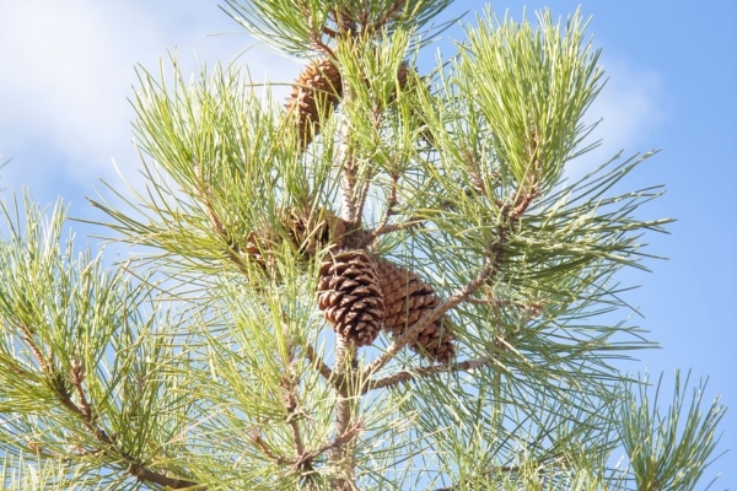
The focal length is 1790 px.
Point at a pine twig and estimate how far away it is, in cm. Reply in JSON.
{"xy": [424, 373], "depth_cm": 155.5}
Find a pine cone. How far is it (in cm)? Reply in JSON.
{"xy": [412, 309], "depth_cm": 151.1}
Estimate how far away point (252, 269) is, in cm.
147.0
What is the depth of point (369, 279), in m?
1.45
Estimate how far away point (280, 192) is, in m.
1.48
